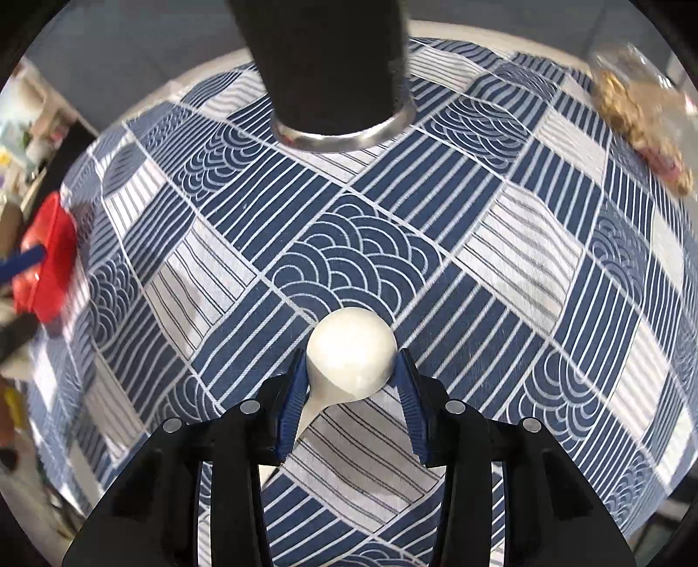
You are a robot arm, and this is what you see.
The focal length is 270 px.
Q1. whether pixel column 147, row 124 is farther from the viewer than pixel column 131, row 375
Return a boolean.
A1. true

Q2. Give the depth of pixel column 248, row 181 relative to the camera. [metres]
A2. 0.169 m

Q3. I'd like the distance from the camera to pixel column 514, row 324. [metres]
A3. 0.121 m

Q4. What's the distance between pixel column 356, row 288 and pixel column 131, row 375 in metres?
A4. 0.173 m

Q5. Tell me the distance from the viewpoint to pixel column 365, row 290. [metres]
A5. 0.137 m

Q6. Checking: how far is pixel column 559, row 404 from my camera right now in metres?
A6. 0.104 m

Q7. Estimate the distance from the camera to pixel column 356, row 288. [metres]
A7. 0.137 m

